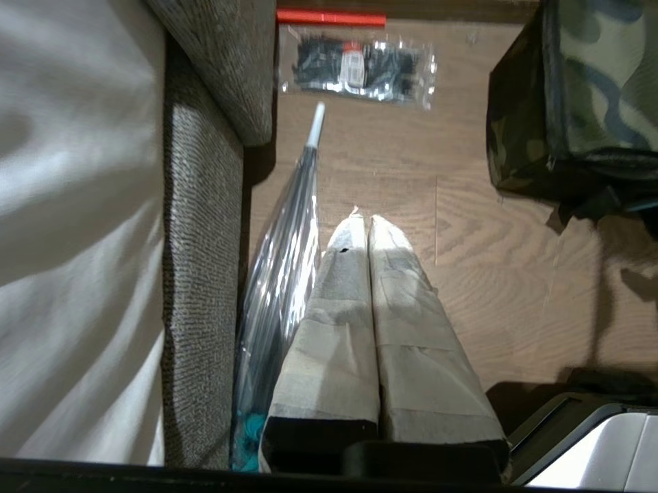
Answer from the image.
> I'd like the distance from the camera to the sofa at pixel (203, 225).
Around 36.7 cm.
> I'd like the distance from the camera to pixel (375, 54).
Around 67.1 cm.
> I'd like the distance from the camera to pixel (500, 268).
Around 63.7 cm.
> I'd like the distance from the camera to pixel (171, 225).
Around 32.2 cm.
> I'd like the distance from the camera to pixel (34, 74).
Around 17.1 cm.
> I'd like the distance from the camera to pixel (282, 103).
Around 67.4 cm.
